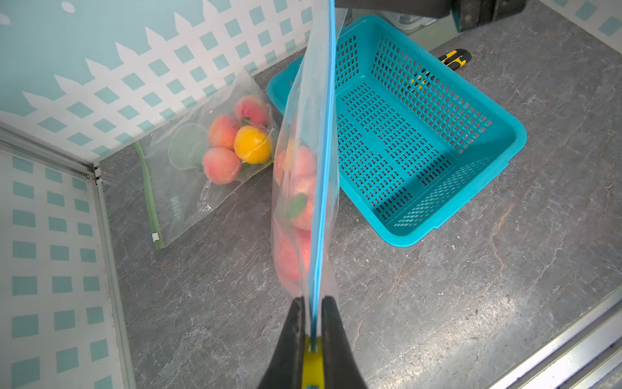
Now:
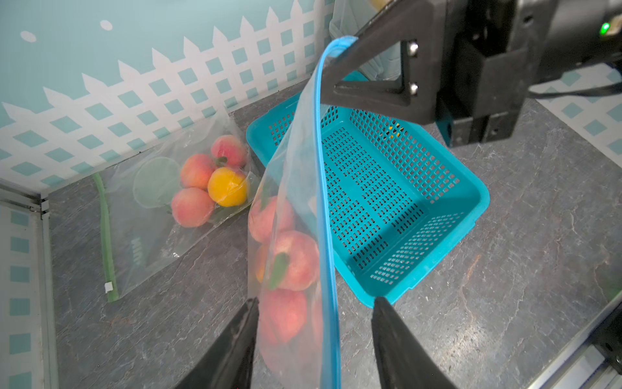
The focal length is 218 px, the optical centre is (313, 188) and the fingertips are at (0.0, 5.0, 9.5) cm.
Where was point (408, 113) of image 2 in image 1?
[422, 5]
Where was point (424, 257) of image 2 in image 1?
[449, 200]
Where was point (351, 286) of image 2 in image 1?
[374, 229]
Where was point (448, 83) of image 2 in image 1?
out of view
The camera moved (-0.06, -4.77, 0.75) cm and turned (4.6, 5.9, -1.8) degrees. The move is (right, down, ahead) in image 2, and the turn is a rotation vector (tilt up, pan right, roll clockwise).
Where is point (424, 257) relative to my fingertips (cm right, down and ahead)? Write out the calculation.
In image 1: (449, 200)
Lens distortion: small, but non-square pixels can throw off triangulation
Depth by eye ≈ 30.2 cm
Right of the camera ≈ 15.4 cm
Down from the camera ≈ 9.0 cm
From the fingertips = (right, down, depth) − fingertips = (15.4, 9.0, 30.2) − (0.0, 5.0, 9.5) = (15.4, 4.0, 20.7) cm
Would closing now pinch that exact spot? no
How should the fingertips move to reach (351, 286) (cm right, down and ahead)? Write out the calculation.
In image 1: (374, 229)
Lens distortion: small, but non-square pixels can throw off triangulation
Depth by eye ≈ 28.8 cm
Right of the camera ≈ 5.0 cm
Down from the camera ≈ 12.2 cm
From the fingertips = (right, down, depth) − fingertips = (5.0, 12.2, 28.8) − (0.0, 5.0, 9.5) = (5.0, 7.2, 19.3) cm
Would closing now pinch that exact spot? no
